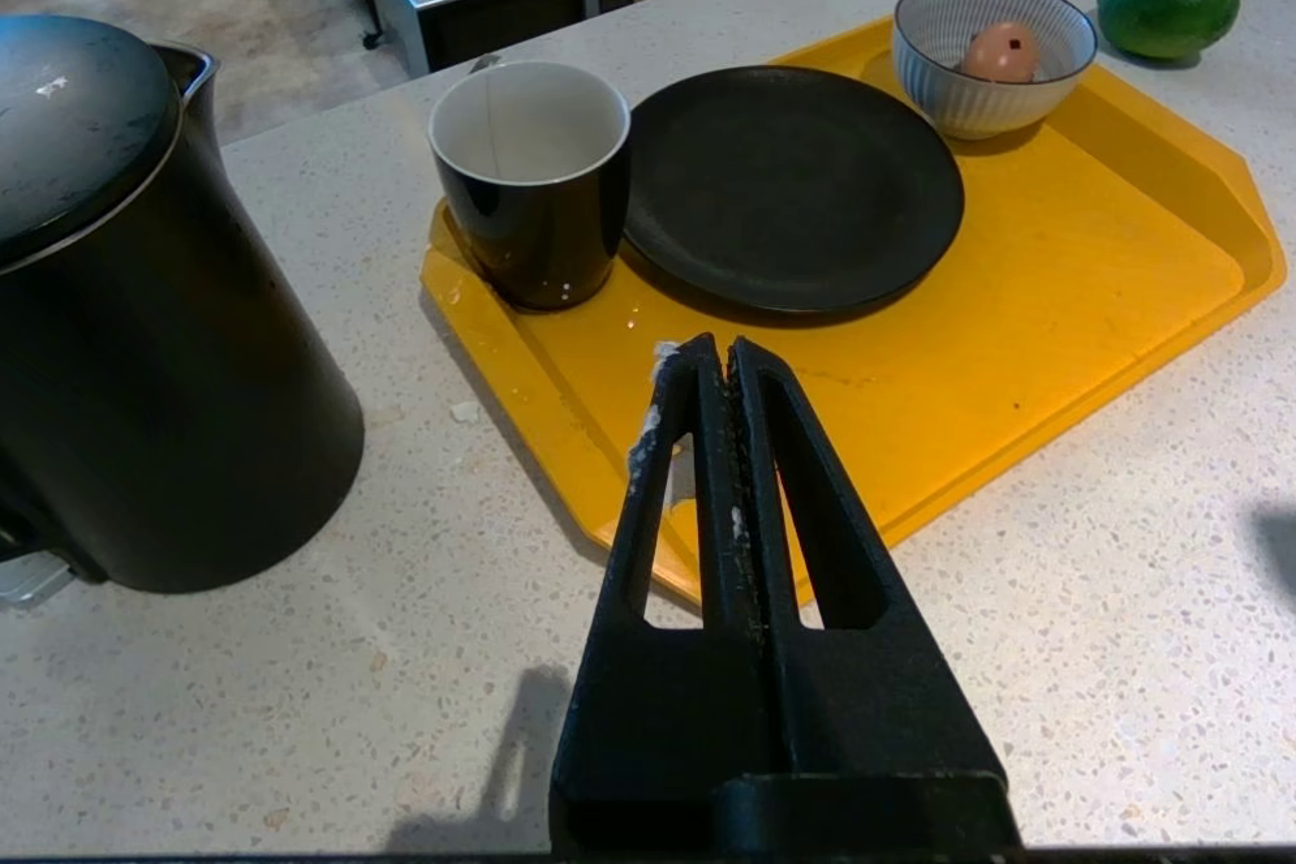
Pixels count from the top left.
**Question:** To drag the black kettle toward the middle of the image, which side of it do you hold, right or left?
[1] left [2] right
**Answer:** [2] right

**Question:** Using top-left origin pixel coordinates, which of the mug or the black kettle has the maximum vertical coordinate?
[1] the black kettle [2] the mug
**Answer:** [1] the black kettle

**Question:** Does dragging the yellow tray at [1115, 253] leftward take it away from the middle of the image?
[1] no [2] yes
**Answer:** [1] no

**Question:** Treated as a south-up map, would the black kettle lie to the north of the mug?
[1] yes [2] no
**Answer:** [1] yes

**Question:** If the robot exchanged the positions of the black kettle and the mug, would the black kettle appear on the right or left of the mug?
[1] left [2] right
**Answer:** [2] right

**Question:** For the mug and the black kettle to be equally far from the camera by moving only the mug, should the mug go toward the camera or away from the camera?
[1] away from the camera [2] toward the camera
**Answer:** [2] toward the camera

